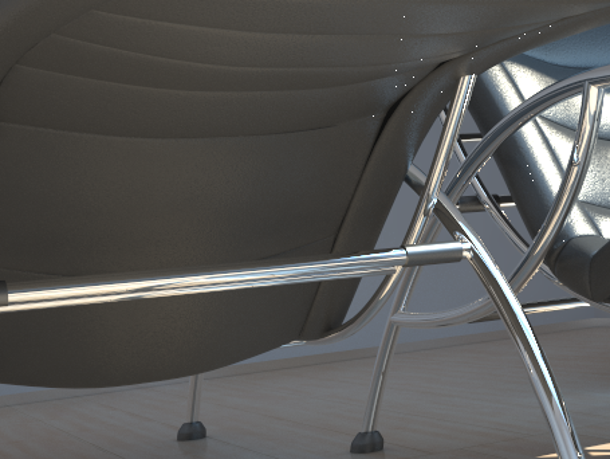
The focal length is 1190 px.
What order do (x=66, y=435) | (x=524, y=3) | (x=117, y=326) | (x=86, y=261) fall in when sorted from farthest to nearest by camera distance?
1. (x=66, y=435)
2. (x=117, y=326)
3. (x=86, y=261)
4. (x=524, y=3)

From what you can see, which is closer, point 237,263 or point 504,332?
point 237,263

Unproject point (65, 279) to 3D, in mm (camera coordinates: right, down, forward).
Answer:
(-288, 62, 1462)

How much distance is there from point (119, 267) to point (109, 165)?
217 millimetres

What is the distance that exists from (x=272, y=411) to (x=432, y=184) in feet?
6.24

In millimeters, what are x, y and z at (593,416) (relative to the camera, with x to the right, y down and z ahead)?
(675, 438, 2728)

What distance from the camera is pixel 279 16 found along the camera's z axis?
1.03m

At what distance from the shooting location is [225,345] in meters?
1.94

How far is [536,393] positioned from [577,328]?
3944 millimetres

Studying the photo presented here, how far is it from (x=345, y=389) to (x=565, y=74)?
5.81 feet

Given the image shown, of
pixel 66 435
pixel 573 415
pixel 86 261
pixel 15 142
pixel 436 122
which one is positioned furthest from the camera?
pixel 436 122

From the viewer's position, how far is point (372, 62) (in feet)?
4.09

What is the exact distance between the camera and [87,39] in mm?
1143

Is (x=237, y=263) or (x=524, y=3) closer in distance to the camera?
(x=524, y=3)

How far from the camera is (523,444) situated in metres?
2.44

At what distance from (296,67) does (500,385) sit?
243cm

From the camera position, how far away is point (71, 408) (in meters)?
4.07

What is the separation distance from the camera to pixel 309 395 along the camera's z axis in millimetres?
3762

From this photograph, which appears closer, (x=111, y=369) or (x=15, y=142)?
(x=15, y=142)

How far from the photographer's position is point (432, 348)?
5.07 m

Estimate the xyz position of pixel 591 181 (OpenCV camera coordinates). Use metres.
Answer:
(0.50, -0.08, 2.07)

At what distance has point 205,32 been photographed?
1.09 m

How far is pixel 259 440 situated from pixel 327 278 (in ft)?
4.09
